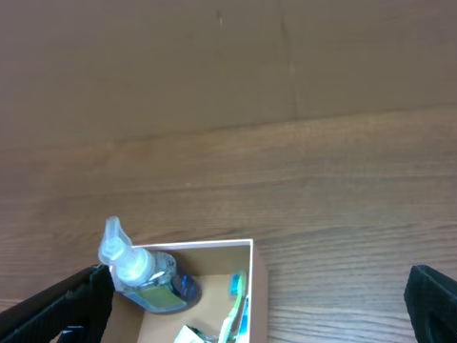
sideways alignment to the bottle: Left by 12.0cm.
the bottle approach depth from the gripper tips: 20.5cm.
